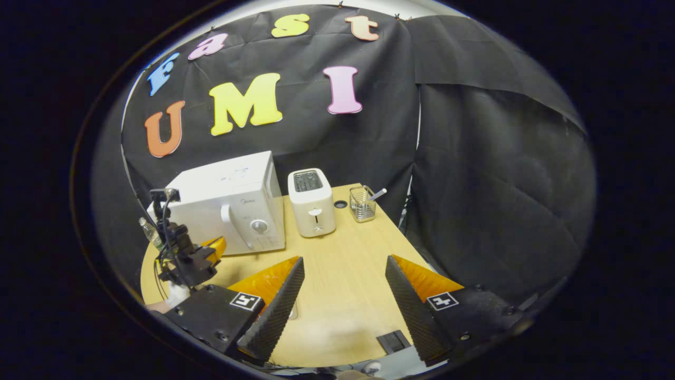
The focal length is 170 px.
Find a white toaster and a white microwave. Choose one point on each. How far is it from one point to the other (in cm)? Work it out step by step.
White toaster: at (310, 191), depth ≈ 47.9 cm
White microwave: at (230, 205), depth ≈ 33.3 cm
Gap across the image ≈ 17.3 cm
Depth gap = 47.9 - 33.3 = 14.6 cm
Straight-line distance = √(gap across the image² + depth gap²) = √(17.3² + 14.6²) = 22.6 cm
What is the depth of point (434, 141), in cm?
73.2
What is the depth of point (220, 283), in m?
0.330
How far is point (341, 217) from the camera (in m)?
0.605
